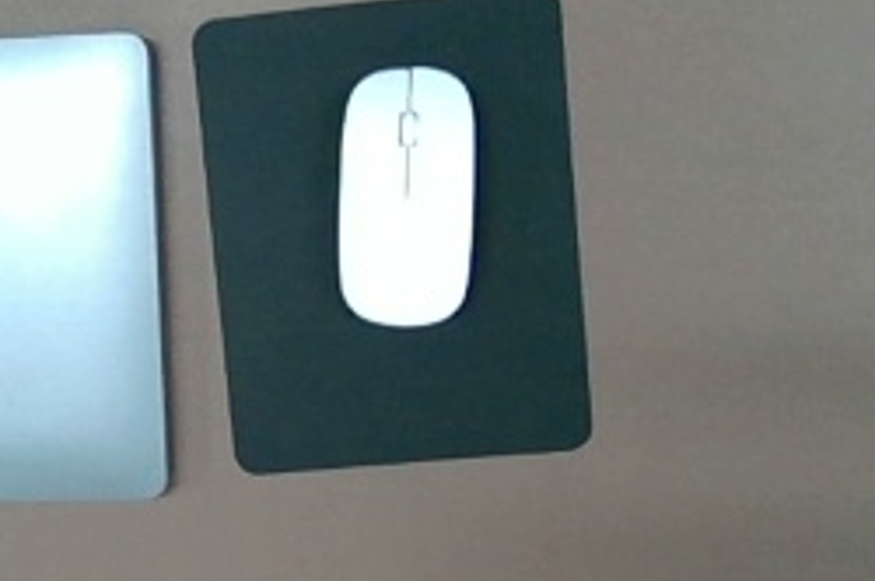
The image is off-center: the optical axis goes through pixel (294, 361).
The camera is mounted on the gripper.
Where is the white mouse located with respect to the camera? Answer as x, y, z in mm, with axes x right, y down, z forward. Answer: 50, -101, 588
